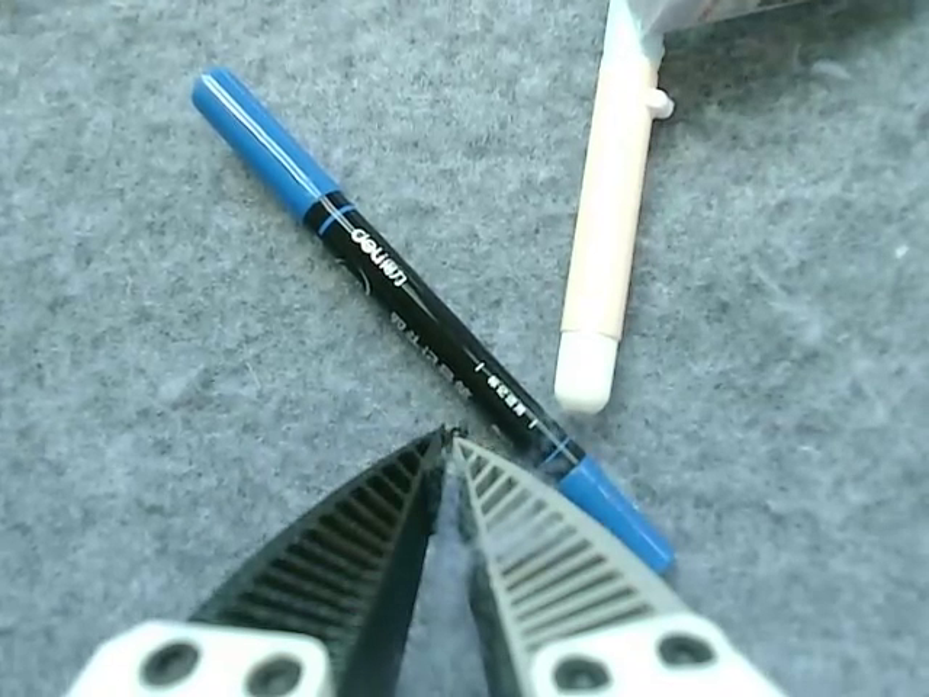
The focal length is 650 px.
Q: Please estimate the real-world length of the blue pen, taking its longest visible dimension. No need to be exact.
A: approximately 14 centimetres
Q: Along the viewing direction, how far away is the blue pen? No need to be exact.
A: approximately 14 centimetres
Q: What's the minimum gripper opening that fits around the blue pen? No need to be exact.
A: approximately 1 centimetre
